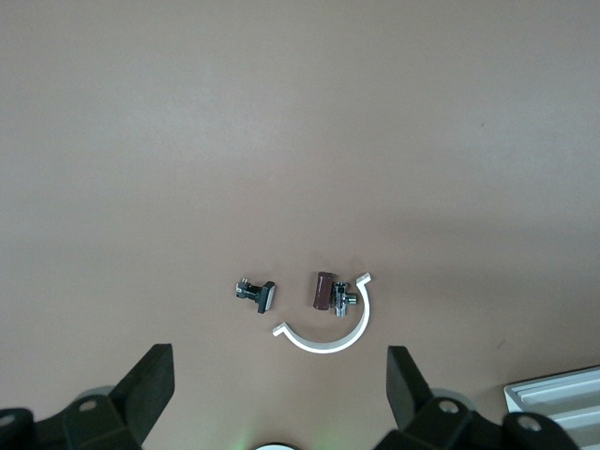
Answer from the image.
How far does the camera sit from the point at [17, 169] in centimeters? Use a full sentence.
Answer: The point at [17, 169] sits 63.6 cm from the camera.
Determine whether the point at [35, 36] is located at a distance greater than 26 cm from the camera. Yes or no?
Answer: yes
Q: distance between the point at [358, 51] and the point at [557, 370] in centimeters? Use a full sentence.
Answer: The point at [358, 51] and the point at [557, 370] sit about 65.5 cm from each other.
Determine the additional camera distance of the point at [160, 325] over the point at [547, 147]. Answer in centimeters. Use a full sentence.
Answer: With the point at [547, 147] set to zero depth, the point at [160, 325] sits at 9.2 cm.
What's the z-distance of the point at [557, 370] from the camera in centimeters? Use a full sentence.
Answer: Relative to the camera, the point at [557, 370] sits at a depth of 64.7 cm.
What is the depth value of the point at [577, 161] in centimeters? Use a full sentence.
Answer: Seen from the camera, the point at [577, 161] lies at a depth of 58.3 cm.
